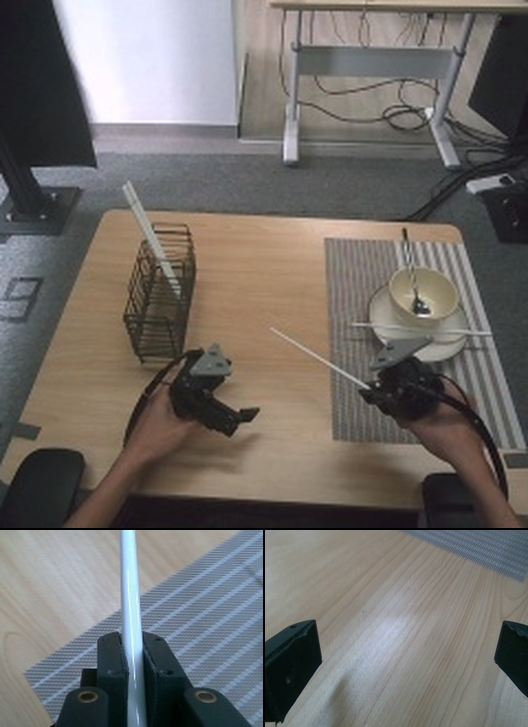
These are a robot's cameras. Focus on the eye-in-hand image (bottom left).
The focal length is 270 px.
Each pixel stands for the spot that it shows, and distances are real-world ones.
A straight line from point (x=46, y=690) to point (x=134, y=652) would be 10 cm long.
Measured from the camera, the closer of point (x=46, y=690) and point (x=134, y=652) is point (x=134, y=652).
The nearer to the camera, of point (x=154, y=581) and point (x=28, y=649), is point (x=28, y=649).
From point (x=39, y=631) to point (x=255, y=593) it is 17 cm.
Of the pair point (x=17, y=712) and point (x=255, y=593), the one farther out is point (x=255, y=593).
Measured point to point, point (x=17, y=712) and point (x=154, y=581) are 14 cm apart.
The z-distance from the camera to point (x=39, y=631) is 18 cm.
